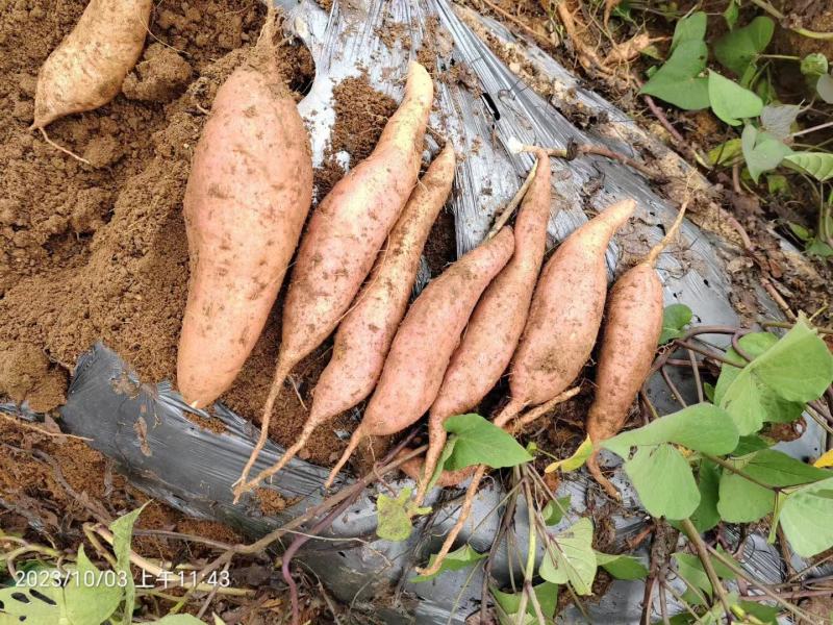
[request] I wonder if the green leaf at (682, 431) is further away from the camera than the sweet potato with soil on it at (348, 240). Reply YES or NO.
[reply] NO
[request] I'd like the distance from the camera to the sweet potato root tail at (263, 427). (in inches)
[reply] About 18.6 in
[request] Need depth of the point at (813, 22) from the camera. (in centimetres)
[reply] About 65.8 cm
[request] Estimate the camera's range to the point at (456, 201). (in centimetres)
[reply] About 54.2 cm
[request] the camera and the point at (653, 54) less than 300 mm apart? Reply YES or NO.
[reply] NO
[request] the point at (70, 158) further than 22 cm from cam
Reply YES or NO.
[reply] YES
